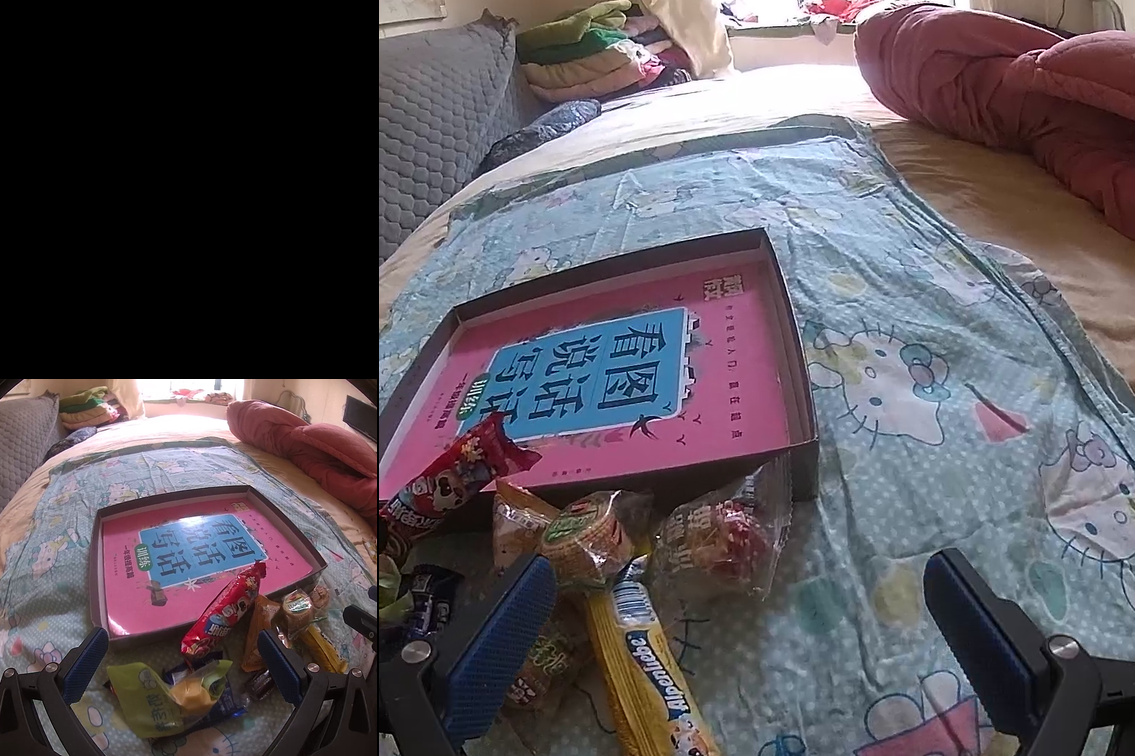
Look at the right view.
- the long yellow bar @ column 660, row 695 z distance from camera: 119 millimeters
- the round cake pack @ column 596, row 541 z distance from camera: 147 millimeters
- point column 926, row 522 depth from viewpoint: 176 millimeters
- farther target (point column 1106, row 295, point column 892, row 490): point column 1106, row 295
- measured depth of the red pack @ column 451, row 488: 163 millimeters
